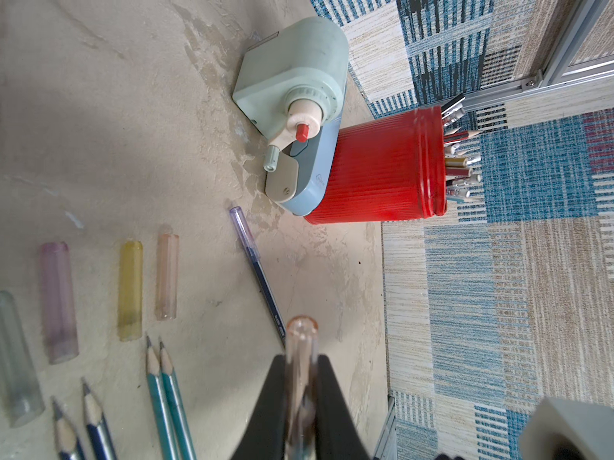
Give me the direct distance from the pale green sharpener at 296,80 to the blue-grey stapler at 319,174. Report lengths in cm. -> About 7.7 cm
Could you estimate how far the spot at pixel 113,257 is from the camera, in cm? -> About 13.0 cm
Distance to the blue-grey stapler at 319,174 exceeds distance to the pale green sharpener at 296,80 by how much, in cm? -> About 5.4 cm
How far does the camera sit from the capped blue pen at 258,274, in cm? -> About 22.3 cm
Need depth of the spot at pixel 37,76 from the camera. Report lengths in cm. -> About 10.8 cm
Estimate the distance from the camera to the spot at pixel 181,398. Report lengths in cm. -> About 15.8 cm
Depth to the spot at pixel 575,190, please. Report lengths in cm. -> About 56.3 cm
